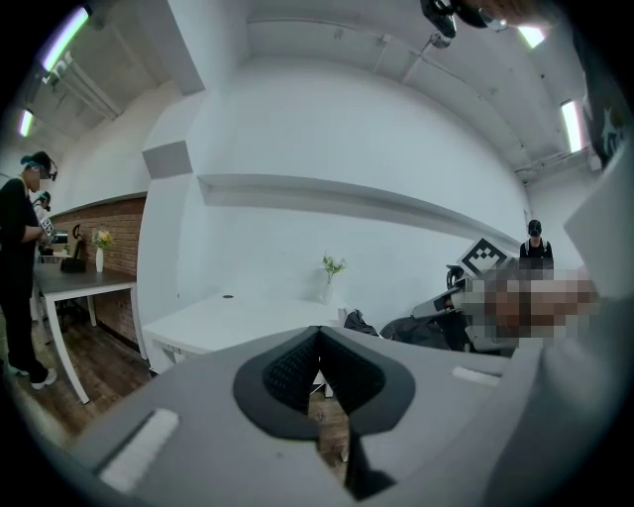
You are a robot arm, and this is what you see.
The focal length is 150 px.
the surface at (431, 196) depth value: 0.87 m
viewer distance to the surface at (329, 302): 0.83 m
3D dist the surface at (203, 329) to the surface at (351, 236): 0.90 m
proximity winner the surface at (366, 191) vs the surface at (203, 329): the surface at (203, 329)
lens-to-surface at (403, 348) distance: 0.07 m
